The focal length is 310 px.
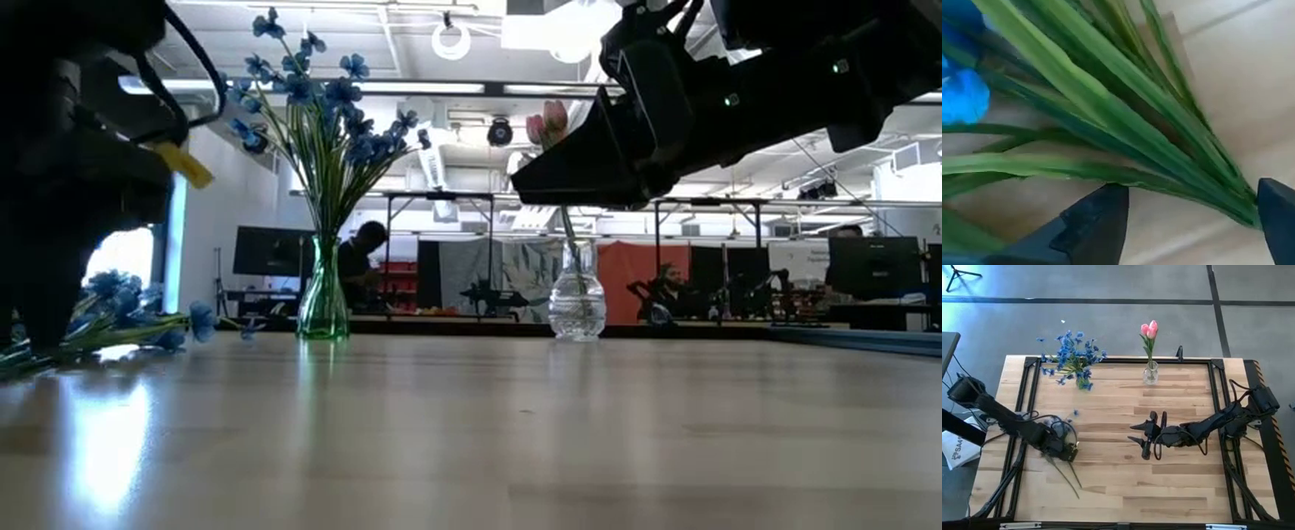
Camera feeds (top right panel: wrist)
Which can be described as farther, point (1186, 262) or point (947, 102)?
point (1186, 262)

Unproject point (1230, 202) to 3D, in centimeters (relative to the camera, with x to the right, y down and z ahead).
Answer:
(4.0, 2.5, 10.4)

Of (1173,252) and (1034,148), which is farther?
(1173,252)

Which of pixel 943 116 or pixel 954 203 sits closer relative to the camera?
pixel 943 116

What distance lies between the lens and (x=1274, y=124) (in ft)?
0.374

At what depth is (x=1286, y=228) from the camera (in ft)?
0.254

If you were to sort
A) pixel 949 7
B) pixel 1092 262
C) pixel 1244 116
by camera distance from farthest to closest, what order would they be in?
pixel 1244 116
pixel 949 7
pixel 1092 262

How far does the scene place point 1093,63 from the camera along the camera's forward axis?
0.091 metres

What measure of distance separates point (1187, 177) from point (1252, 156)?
0.121 feet

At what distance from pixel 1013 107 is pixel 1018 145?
0.040 ft

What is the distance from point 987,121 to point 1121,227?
5.3 cm

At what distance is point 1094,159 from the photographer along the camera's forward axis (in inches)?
4.15

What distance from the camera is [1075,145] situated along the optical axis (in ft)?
0.344

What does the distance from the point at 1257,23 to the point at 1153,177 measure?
6.5 centimetres

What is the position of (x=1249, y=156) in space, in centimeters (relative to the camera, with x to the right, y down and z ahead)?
(5.4, 1.0, 11.8)

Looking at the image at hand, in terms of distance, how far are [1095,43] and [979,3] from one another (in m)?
0.028

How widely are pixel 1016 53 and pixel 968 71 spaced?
0.044ft

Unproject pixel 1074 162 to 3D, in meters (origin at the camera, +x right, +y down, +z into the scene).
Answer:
(-0.013, 0.009, 0.099)

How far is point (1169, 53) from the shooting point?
0.098 metres

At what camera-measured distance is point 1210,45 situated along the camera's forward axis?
10.3 cm

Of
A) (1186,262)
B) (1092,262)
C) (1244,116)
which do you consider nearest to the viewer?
(1092,262)

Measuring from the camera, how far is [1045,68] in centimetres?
8.4

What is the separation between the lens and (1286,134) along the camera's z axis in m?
0.116
